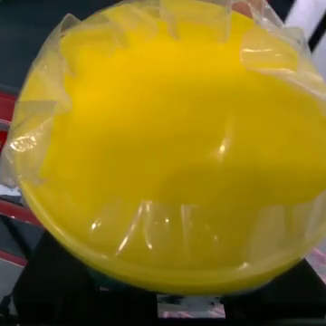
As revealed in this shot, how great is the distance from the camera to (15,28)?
16.73 inches

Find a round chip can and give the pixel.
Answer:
(189, 145)

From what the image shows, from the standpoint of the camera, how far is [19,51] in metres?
0.397

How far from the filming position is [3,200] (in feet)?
2.316

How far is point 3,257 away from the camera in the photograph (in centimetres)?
103.7

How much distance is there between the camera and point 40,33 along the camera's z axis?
1.397ft

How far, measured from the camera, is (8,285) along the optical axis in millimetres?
1028

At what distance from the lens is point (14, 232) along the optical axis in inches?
41.06

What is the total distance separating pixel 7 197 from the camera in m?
0.707
